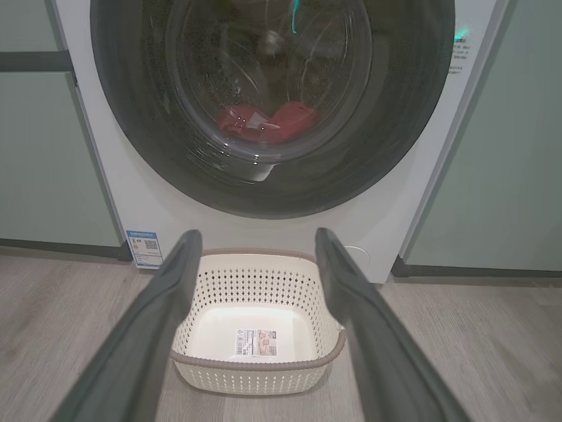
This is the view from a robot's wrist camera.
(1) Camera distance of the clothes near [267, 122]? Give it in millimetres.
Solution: 595 millimetres
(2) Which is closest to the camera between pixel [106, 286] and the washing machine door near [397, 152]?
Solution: the washing machine door near [397, 152]
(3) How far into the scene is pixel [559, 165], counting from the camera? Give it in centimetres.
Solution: 55.5 centimetres
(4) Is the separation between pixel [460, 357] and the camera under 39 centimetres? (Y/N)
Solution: N
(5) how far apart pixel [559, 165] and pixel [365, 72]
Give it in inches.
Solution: 17.0 inches
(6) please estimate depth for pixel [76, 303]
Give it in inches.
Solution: 25.7 inches
